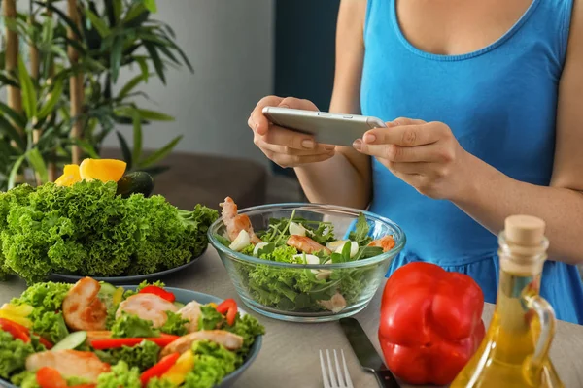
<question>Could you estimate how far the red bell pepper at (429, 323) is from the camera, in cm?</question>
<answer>110.5 cm</answer>
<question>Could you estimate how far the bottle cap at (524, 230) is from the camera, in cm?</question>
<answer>88.6 cm</answer>
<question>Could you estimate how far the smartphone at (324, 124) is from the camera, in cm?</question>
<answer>127.4 cm</answer>
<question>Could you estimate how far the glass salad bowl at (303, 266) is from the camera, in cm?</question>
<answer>118.0 cm</answer>
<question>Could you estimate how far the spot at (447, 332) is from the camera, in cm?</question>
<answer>109.6 cm</answer>
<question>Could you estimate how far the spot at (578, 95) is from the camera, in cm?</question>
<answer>144.4 cm</answer>
